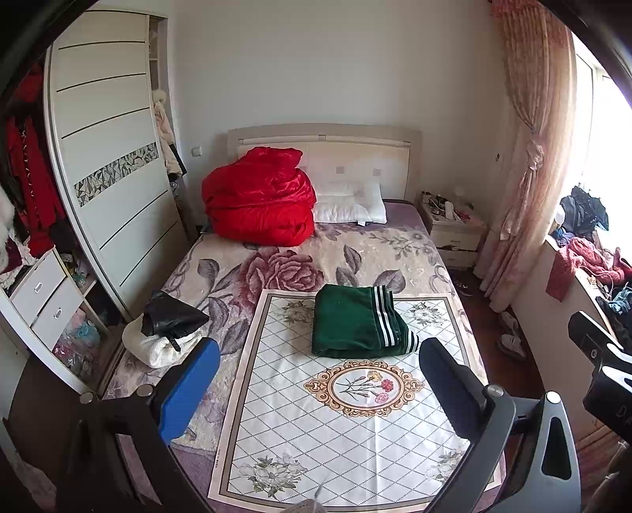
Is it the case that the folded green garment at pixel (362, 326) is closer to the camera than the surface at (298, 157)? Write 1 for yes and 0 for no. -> 1
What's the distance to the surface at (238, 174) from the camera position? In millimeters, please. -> 1090 mm
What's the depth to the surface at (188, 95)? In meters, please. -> 1.245 m
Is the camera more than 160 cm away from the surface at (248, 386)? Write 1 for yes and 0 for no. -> 0
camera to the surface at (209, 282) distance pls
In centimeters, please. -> 101.1 cm
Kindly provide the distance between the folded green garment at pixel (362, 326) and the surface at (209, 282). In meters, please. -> 0.683 m
